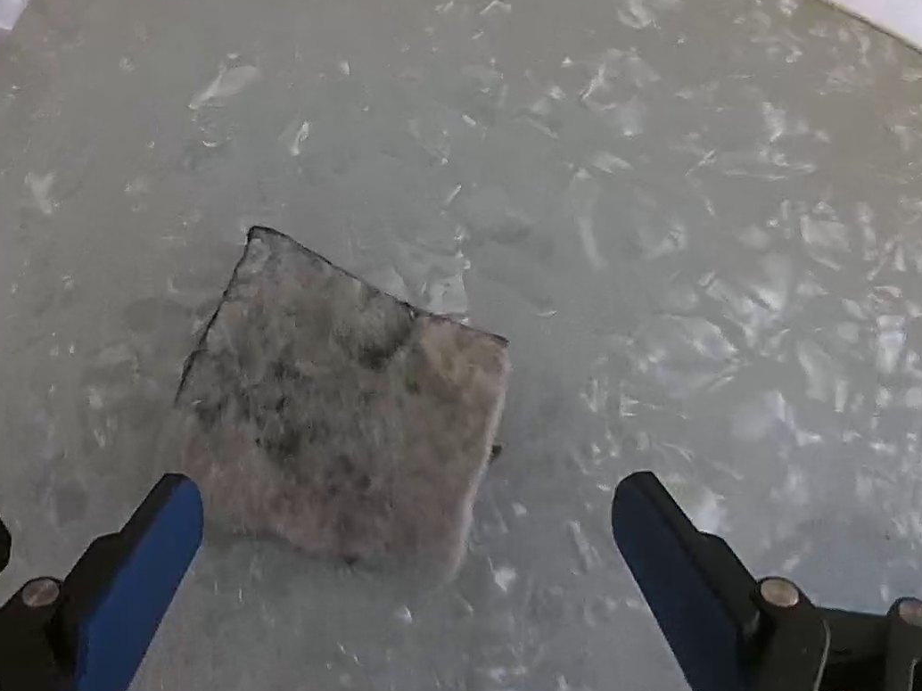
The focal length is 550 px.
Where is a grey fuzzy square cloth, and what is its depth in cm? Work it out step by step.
Pixel: (341, 413)
Edges: (299, 547), (373, 287)
Size in the image = √((373 − 299)² + (547 − 287)²) = 270 px
Actual size ≈ 7.7 cm
Depth = focal length × actual size / size in the image = 550 × 7.7 / 270 = 15.7 cm
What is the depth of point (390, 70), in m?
0.18
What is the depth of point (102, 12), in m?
0.21
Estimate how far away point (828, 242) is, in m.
0.14
